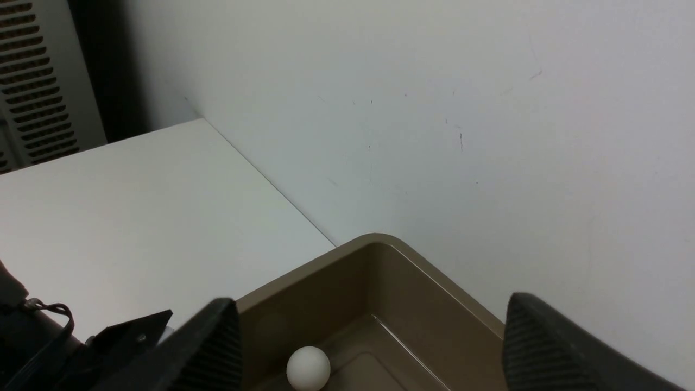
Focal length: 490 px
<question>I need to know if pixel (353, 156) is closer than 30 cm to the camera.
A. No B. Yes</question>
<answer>A</answer>
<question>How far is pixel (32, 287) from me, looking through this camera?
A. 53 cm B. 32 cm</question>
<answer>A</answer>
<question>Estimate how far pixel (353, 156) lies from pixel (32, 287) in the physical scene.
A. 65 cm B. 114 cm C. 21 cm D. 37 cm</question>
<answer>D</answer>
